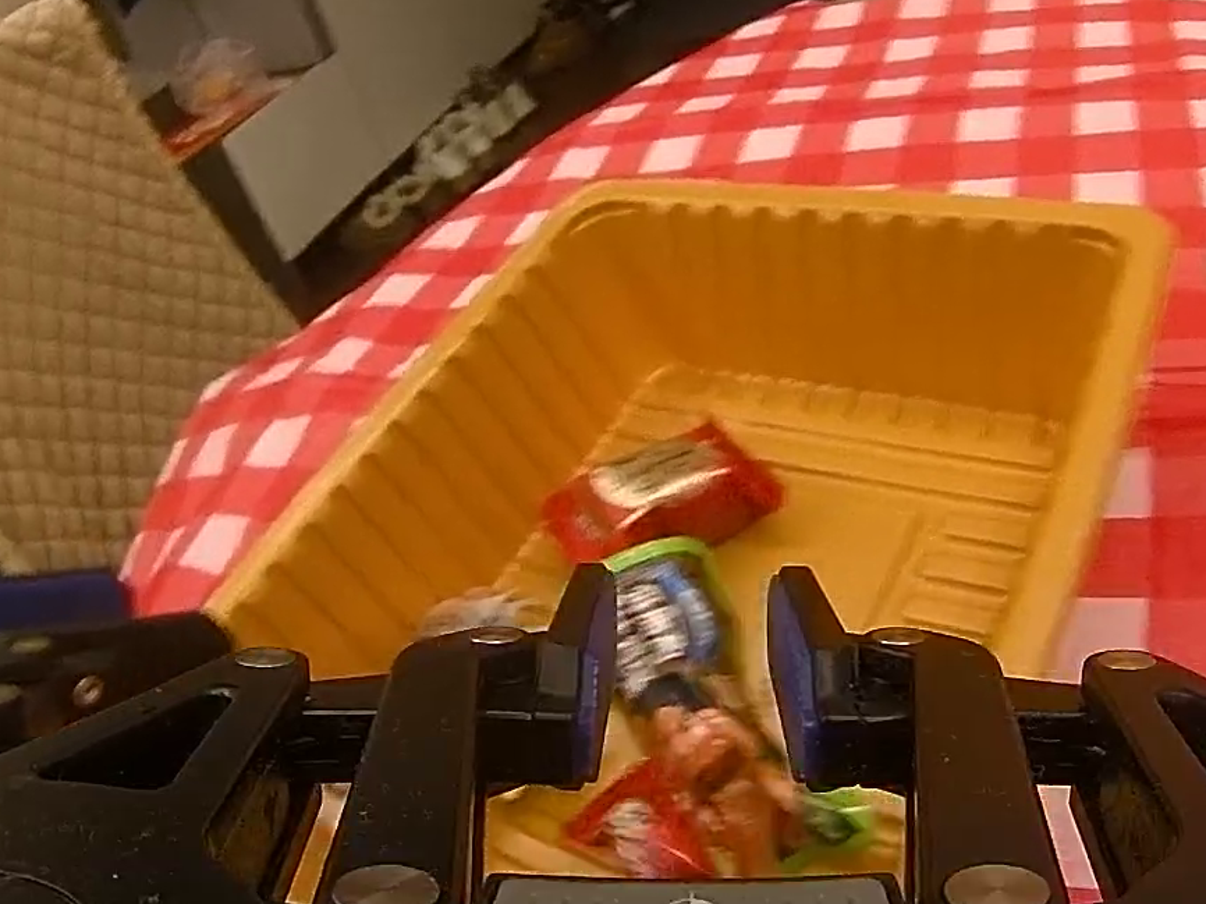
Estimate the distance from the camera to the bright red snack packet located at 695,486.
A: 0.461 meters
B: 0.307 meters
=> B: 0.307 meters
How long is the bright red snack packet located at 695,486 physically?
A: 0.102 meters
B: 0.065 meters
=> B: 0.065 meters
